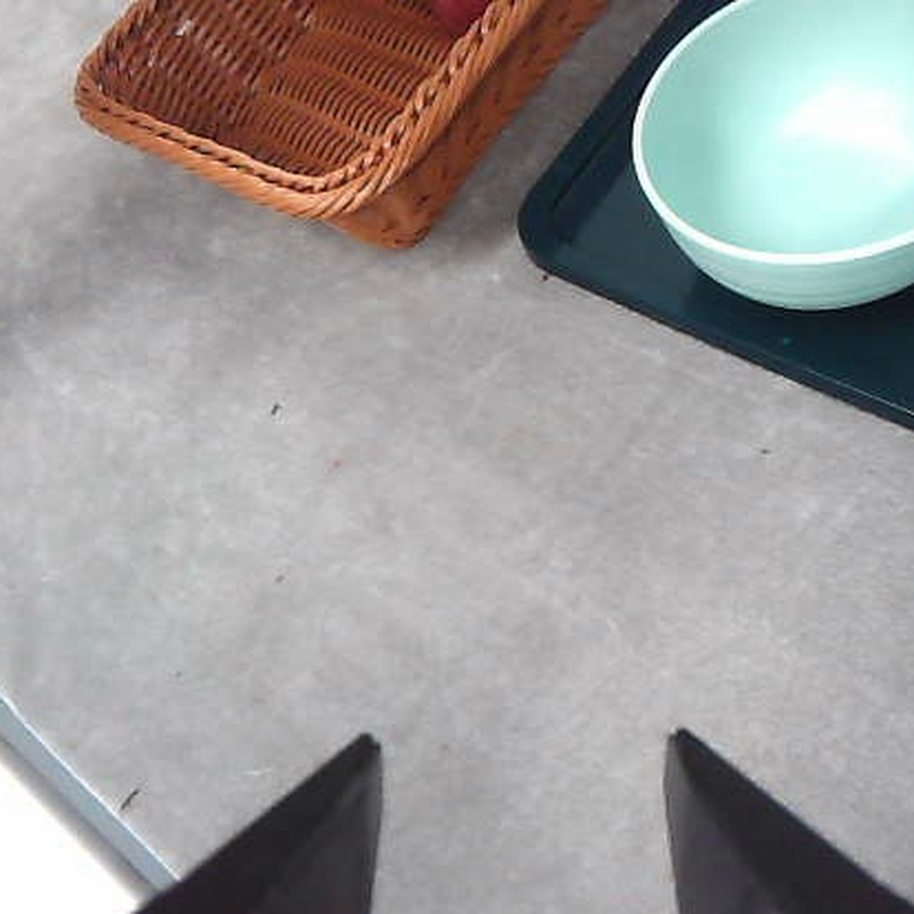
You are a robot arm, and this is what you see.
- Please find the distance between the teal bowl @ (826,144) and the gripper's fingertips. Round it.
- ~31 cm
